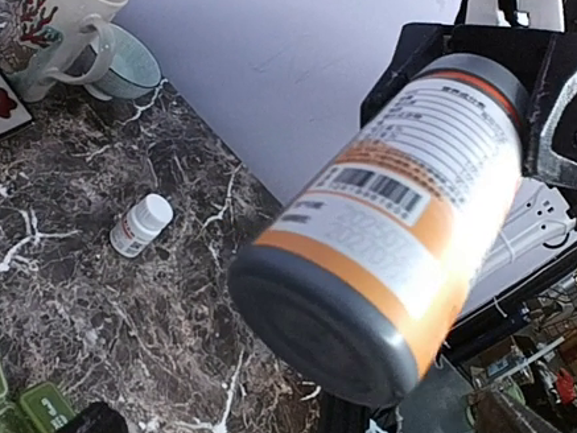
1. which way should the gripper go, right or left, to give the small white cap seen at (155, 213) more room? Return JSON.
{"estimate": "right"}
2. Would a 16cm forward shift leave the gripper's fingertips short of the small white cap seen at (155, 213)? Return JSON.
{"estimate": true}
